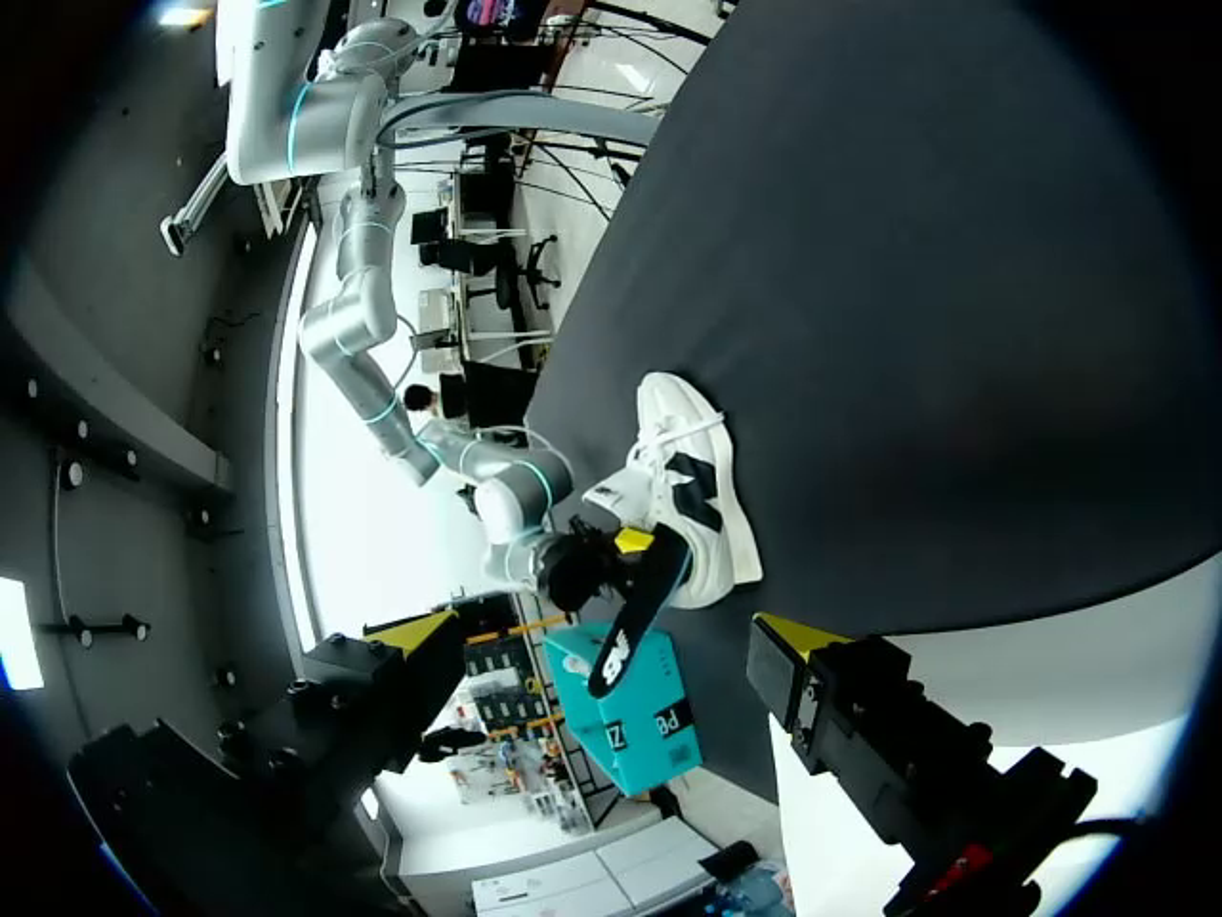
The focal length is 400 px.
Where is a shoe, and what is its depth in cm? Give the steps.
Pixel: (673, 482)
Endpoints: (638, 436), (753, 579)
Span in pixels = sqrt((753 - 638)^2 + (579 - 436)^2) = 184 px
True span ≈ 21.1 cm
Distance from the camera = focal length * true span / span in pixels = 400 * 21.1 / 184 = 45.9 cm
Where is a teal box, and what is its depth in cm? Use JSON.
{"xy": [638, 730], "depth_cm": 58.0}
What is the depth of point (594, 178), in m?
2.212
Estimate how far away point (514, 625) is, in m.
2.754
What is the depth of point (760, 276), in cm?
35.5
